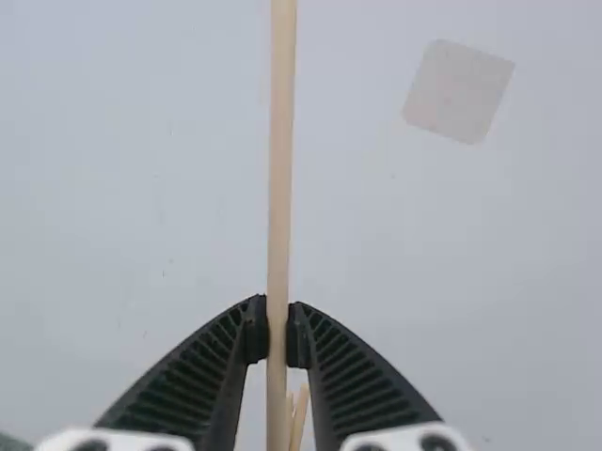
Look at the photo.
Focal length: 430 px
1. What's farther from the viewpoint: the point at (392, 66) or the point at (24, 305)?
The point at (24, 305).
2. From where this photo was taken, how far away is the point at (539, 196) (millimeters)?
270 millimeters.
3. What is the depth value of the point at (566, 76) (millimeters)?
259 millimeters.
4. From this vantage point, how far off is the point at (194, 212) (millimeters)?
300 millimeters.
